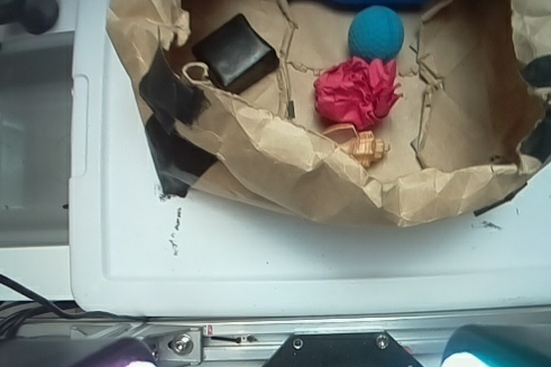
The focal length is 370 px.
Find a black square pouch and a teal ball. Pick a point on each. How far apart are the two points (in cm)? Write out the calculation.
Black square pouch: pixel (236, 52), depth ≈ 26.1 cm
Teal ball: pixel (376, 33), depth ≈ 24.7 cm
Difference across the image ≈ 9.7 cm
Depth difference = 26.1 − 24.7 = 1.4 cm
Distance = √(difference across the image² + depth difference²) = √(9.7² + 1.4²) = 9.8 cm
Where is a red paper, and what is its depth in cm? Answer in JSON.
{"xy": [356, 91], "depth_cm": 25.2}
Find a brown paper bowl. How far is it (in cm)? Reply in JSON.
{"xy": [287, 161], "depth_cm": 18.2}
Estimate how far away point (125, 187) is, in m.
0.28
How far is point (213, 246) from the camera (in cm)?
27.9
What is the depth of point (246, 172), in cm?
19.5
